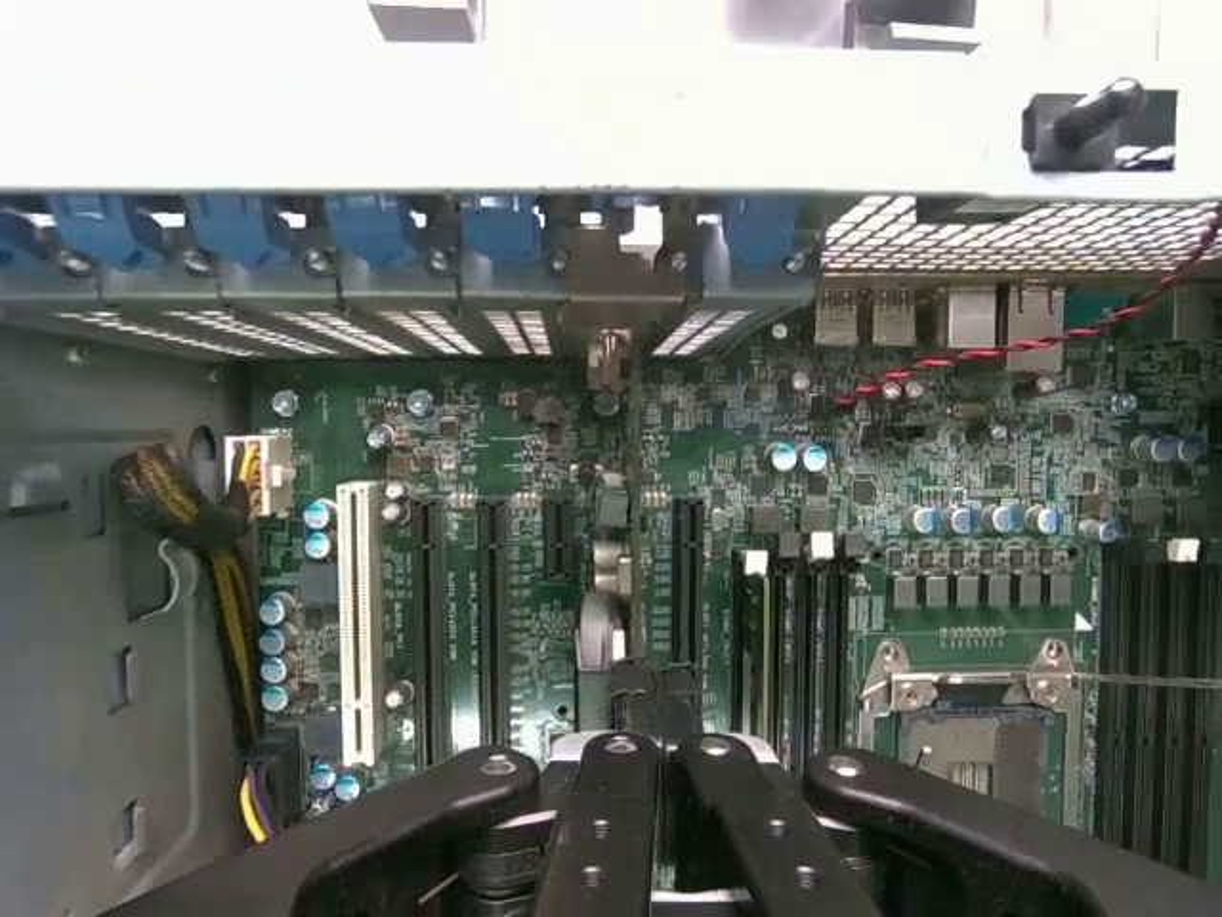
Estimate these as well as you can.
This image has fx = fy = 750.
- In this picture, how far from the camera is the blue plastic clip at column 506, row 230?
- Approx. 116mm
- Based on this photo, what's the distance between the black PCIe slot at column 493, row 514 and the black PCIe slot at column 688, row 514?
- Approx. 60mm
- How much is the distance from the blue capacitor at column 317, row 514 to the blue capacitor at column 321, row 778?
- Approx. 83mm
